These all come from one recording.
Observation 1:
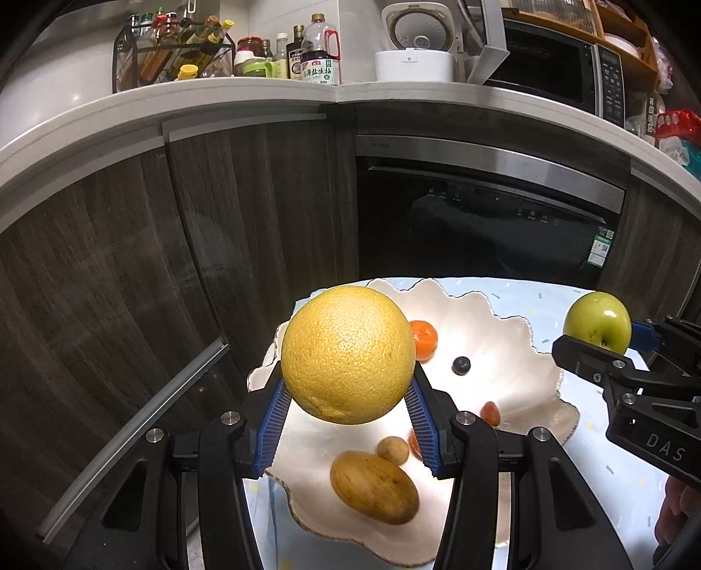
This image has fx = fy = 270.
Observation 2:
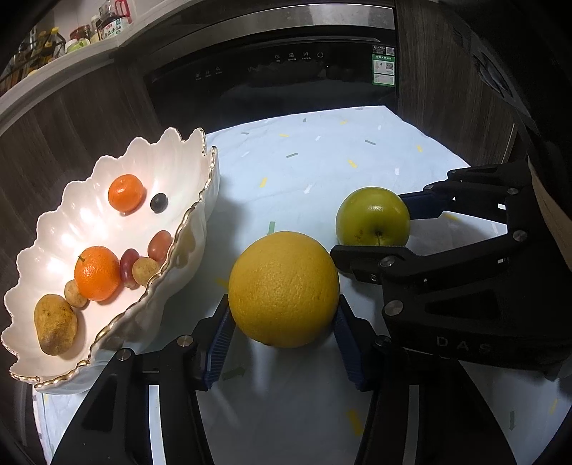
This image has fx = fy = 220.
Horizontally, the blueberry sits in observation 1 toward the right.
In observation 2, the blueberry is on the left.
